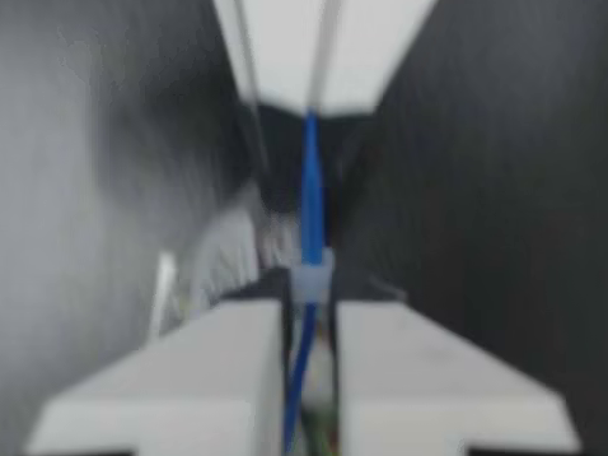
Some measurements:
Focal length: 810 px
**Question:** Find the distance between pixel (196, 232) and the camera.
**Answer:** Roughly 28.6 cm from the viewpoint.

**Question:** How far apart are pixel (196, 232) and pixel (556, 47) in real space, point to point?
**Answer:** Straight line: 16.3 cm.

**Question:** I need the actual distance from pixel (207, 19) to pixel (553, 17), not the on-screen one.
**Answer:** Looks like 14.0 cm.

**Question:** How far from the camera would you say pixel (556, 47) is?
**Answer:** Somewhere near 32.8 cm.

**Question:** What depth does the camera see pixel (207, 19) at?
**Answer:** It's roughly 29.4 cm from the lens.

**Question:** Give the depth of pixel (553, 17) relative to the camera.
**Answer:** Roughly 32.9 cm.

